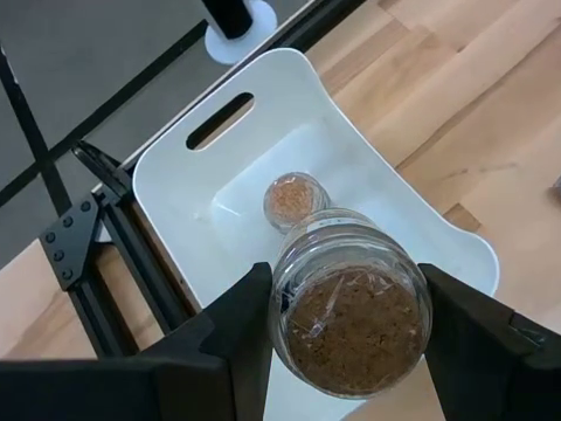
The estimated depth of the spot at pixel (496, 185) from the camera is 9.9 inches.
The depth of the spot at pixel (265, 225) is 11.8 inches.
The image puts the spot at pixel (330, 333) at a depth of 3.2 inches.
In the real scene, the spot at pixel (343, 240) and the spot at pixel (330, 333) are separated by 0.9 inches, point to point.
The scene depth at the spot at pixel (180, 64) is 62.1 inches.
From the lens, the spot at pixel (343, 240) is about 3.6 inches away.
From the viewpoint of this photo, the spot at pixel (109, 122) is 63.9 inches away.
